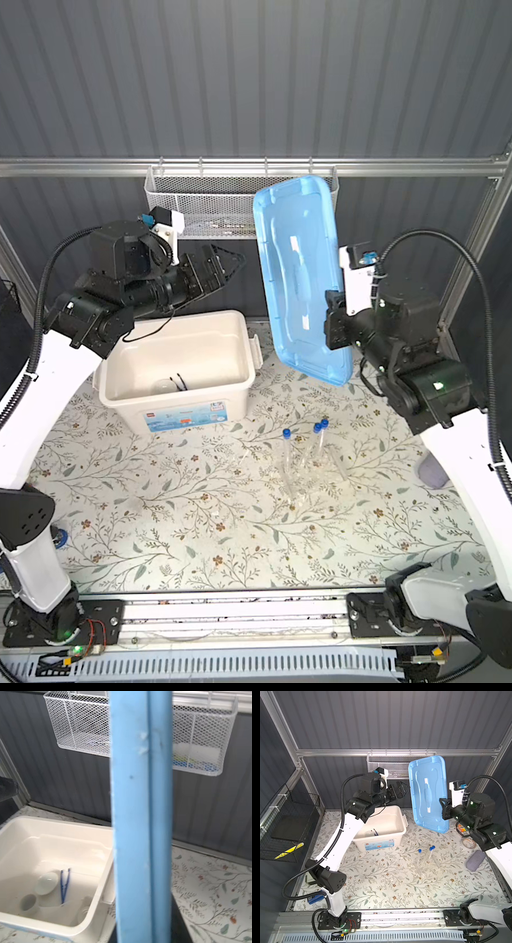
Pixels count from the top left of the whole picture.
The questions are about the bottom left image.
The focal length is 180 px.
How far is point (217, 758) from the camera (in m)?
0.347
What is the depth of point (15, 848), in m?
0.519
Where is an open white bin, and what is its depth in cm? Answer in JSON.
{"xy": [0, 916], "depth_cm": 33.3}
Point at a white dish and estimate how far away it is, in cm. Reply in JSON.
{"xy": [47, 881], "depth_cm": 54.3}
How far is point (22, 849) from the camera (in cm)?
53.9
